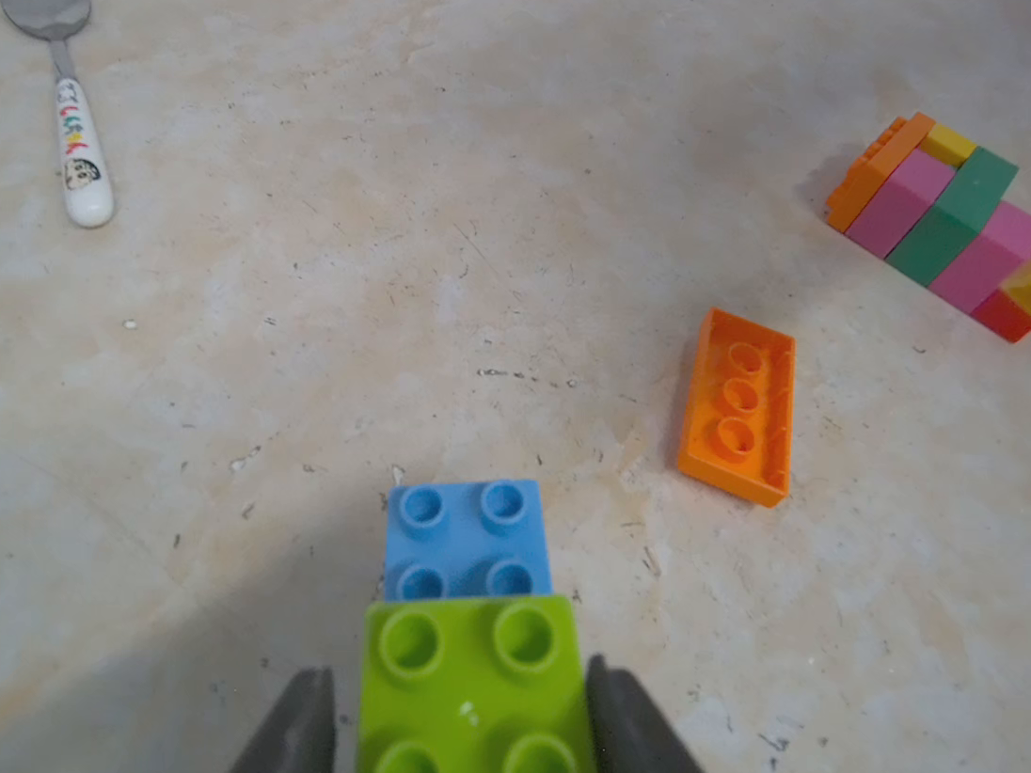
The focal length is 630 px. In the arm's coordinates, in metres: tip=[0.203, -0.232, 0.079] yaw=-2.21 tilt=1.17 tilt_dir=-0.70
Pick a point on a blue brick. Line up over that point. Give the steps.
Blue brick: pixel (463, 533)
Spot straight below the gripper: (445, 689)
Offset right in the picture ~ 0.004 m
Offset up in the picture ~ 0.024 m
Picture right, in the arm's axes = (cos(yaw), sin(yaw)) = (cos(-2.21), sin(-2.21)) = (-0.597, -0.803)
Picture up, in the arm's axes = (-sin(yaw), cos(yaw)) = (0.803, -0.597)
Move = offset right * picture right + offset up * picture up = 0.004 * (-0.597, -0.803) + 0.024 * (0.803, -0.597) = (0.017, -0.018) m
Target = tip + move = (0.203, -0.232) + (0.017, -0.018) = (0.220, -0.250) m
Distance to move = sqrt(0.017**2 + (-0.018)**2) = 0.025 m
Lined up before moving (within 0.02 m)? 0.025 >= 0.02, so no
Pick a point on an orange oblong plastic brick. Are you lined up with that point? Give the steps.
Orange oblong plastic brick: pixel (738, 396)
Spot straight below the gripper: (445, 689)
Offset right in the picture ~ 0.110 m
Offset up in the picture ~ 0.099 m
Picture right, in the arm's axes = (cos(yaw), sin(yaw)) = (cos(-2.21), sin(-2.21)) = (-0.597, -0.803)
Picture up, in the arm's axes = (-sin(yaw), cos(yaw)) = (0.803, -0.597)
Move = offset right * picture right + offset up * picture up = 0.110 * (-0.597, -0.803) + 0.099 * (0.803, -0.597) = (0.014, -0.147) m
Target = tip + move = (0.203, -0.232) + (0.014, -0.147) = (0.217, -0.379) m
Distance to move = sqrt(0.014**2 + (-0.147)**2) = 0.148 m
Lined up (within 0.02 m)? 0.148 >= 0.02, so no
